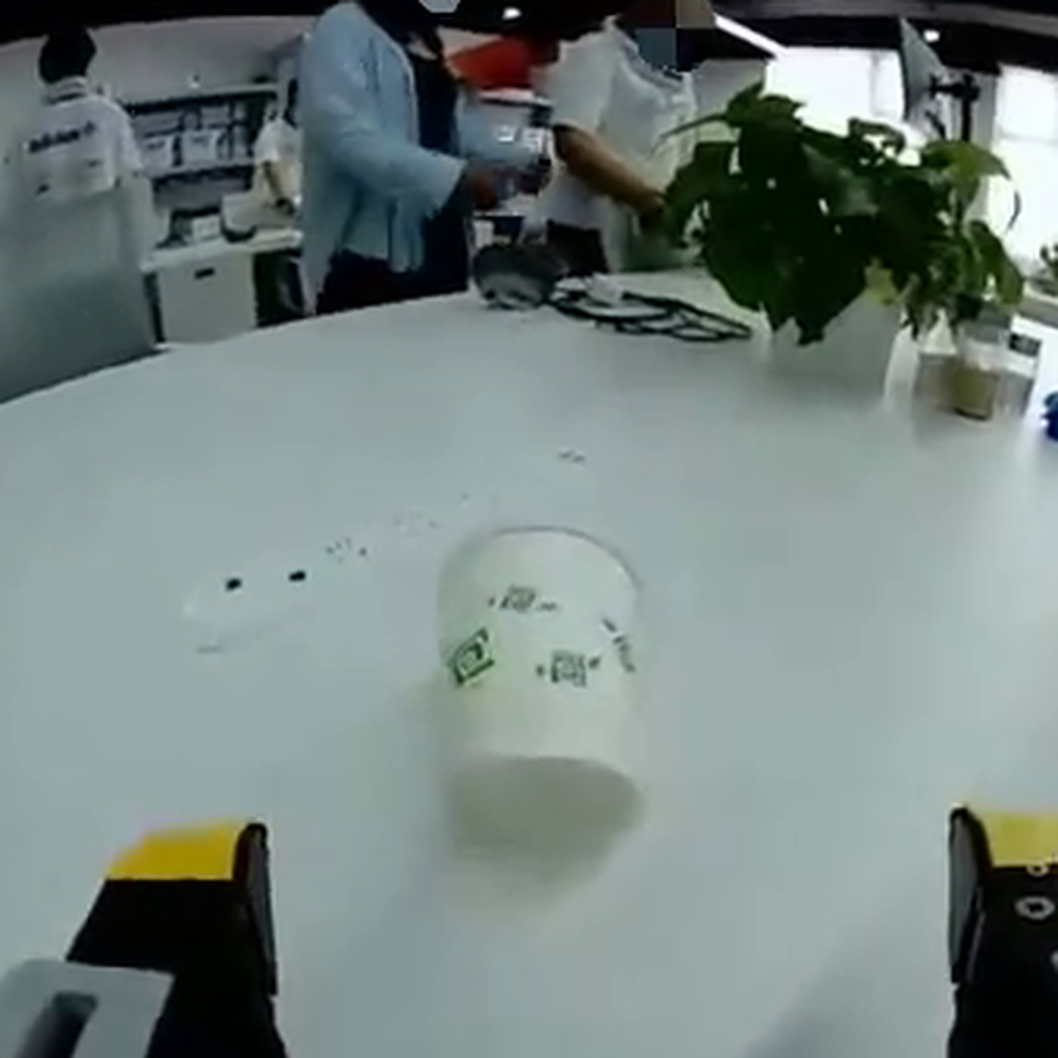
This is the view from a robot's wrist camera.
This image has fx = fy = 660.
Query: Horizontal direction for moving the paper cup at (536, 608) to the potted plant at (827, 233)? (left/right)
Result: right
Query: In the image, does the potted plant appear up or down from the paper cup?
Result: up
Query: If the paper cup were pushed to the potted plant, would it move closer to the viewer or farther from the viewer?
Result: farther
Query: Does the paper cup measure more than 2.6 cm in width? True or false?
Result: true
